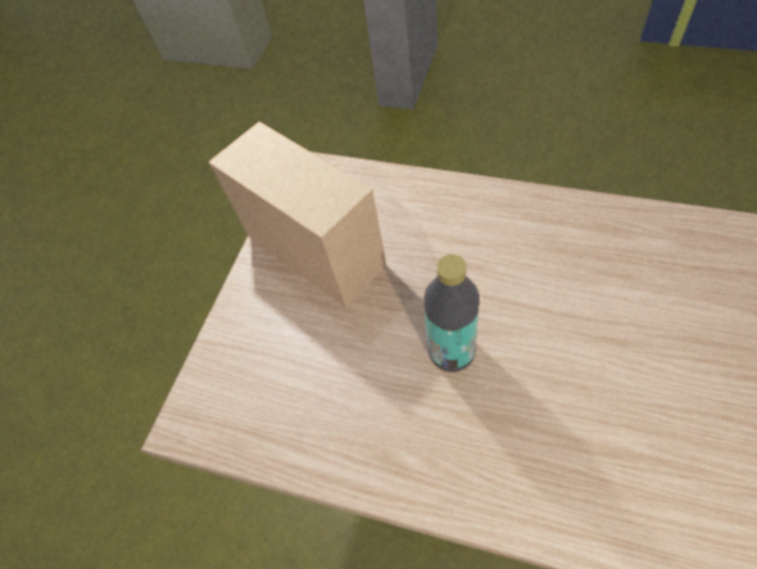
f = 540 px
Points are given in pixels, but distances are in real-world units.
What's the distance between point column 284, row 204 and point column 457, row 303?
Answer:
~24.9 cm.
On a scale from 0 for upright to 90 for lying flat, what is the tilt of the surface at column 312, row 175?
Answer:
~90°.
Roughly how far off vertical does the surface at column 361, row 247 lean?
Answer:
~0°.
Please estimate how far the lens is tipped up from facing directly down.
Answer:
~33°.
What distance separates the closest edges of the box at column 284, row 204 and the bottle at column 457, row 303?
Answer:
~12.8 cm.
